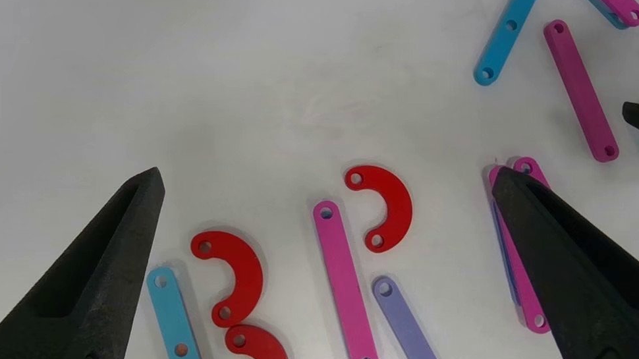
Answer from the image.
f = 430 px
Q1. What is the true 3D distance from the point at x=14, y=131 to the point at x=196, y=45? A rough figure will do. Don't use digits.
A1. six inches

Q2. Distance, the point at x=253, y=12 to the point at x=40, y=160? A rough figure will do. Don't use digits.
A2. eight inches

Q3. How far does the camera sit from the point at x=444, y=252? A rough figure will do. Don't use digits.
A3. thirteen inches

